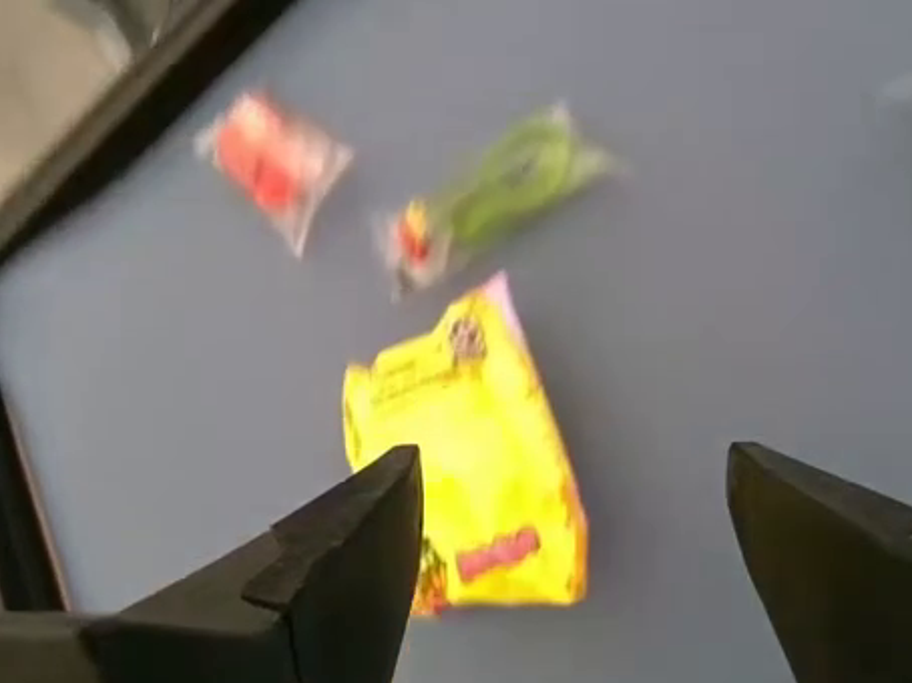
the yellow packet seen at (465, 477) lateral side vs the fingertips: Left
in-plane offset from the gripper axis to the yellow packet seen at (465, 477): 0.8 in to the left, then 0.9 in down
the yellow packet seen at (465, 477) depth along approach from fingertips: 1.6 in
